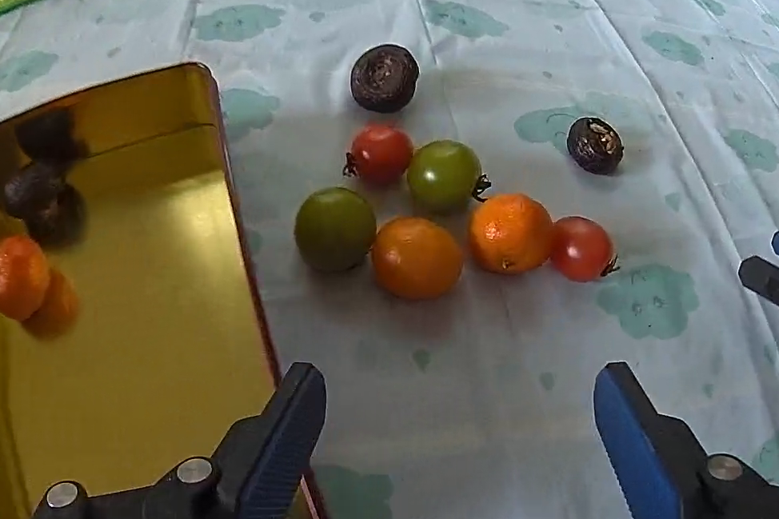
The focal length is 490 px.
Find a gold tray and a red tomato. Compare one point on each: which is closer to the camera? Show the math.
Gold tray: pixel (165, 355), depth ≈ 18.4 cm
Red tomato: pixel (583, 253), depth ≈ 22.9 cm
Compare the depths: 18.4 < 22.9
Closer to the camera: gold tray
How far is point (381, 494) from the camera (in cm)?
17.9
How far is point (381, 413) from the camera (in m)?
0.196
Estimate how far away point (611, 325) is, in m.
0.242
